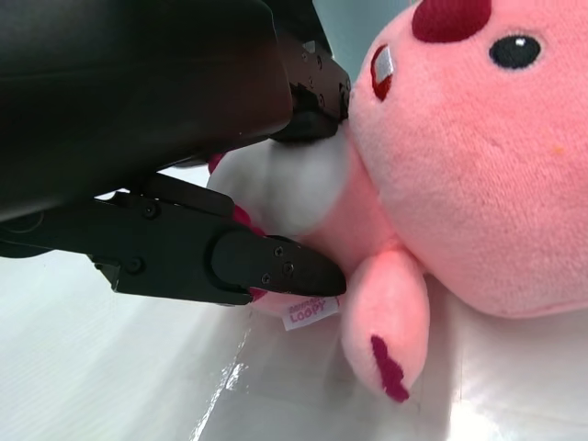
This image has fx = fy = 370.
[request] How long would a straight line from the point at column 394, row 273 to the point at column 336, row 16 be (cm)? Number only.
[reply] 19.9
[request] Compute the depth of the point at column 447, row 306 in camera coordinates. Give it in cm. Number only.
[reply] 14.5
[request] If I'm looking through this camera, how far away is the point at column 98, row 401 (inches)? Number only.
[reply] 7.0
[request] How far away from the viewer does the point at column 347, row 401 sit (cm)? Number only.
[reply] 13.3
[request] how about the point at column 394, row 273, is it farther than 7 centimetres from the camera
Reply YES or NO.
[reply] YES.
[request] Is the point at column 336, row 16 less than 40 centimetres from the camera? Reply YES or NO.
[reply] YES.
